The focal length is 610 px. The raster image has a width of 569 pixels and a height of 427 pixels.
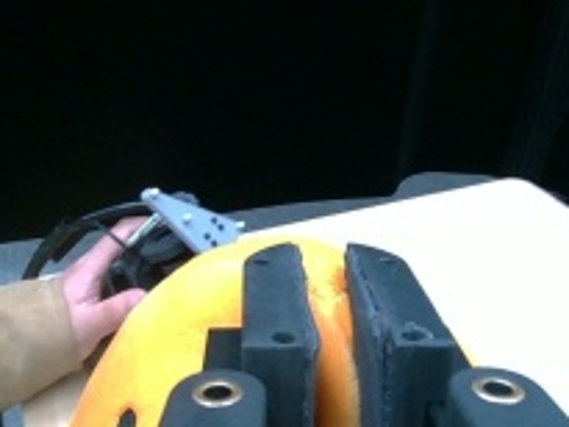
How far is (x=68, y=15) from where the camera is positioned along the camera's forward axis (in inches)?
46.82

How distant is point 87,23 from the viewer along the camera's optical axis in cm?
121.3

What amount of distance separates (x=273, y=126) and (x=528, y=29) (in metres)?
0.755

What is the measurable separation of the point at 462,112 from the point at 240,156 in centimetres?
65.8

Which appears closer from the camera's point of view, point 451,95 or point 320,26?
point 320,26

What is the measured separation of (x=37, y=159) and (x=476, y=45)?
113.7cm

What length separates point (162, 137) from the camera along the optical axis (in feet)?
4.623

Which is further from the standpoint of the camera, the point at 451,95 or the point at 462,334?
the point at 451,95

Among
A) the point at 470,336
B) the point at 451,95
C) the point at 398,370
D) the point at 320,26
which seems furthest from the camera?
the point at 451,95

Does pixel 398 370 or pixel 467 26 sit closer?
pixel 398 370

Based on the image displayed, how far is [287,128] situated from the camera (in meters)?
1.532

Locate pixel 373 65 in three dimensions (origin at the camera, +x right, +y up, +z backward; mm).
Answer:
(220, 368, -1532)

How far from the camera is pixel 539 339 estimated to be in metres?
0.507

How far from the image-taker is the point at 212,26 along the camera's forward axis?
1.320 metres

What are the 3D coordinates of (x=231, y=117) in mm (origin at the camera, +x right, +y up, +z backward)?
(-127, 226, -1452)

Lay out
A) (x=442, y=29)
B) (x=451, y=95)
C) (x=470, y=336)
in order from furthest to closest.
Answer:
1. (x=451, y=95)
2. (x=442, y=29)
3. (x=470, y=336)

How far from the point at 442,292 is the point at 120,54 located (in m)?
0.954

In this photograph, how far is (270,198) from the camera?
1.629m

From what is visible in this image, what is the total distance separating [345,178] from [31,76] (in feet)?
2.775

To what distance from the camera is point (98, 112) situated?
131.7cm

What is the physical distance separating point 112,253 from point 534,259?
1.368 feet

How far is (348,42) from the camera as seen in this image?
1.474 meters

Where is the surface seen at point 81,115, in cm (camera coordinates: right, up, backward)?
(-43.8, 21.2, -130.4)
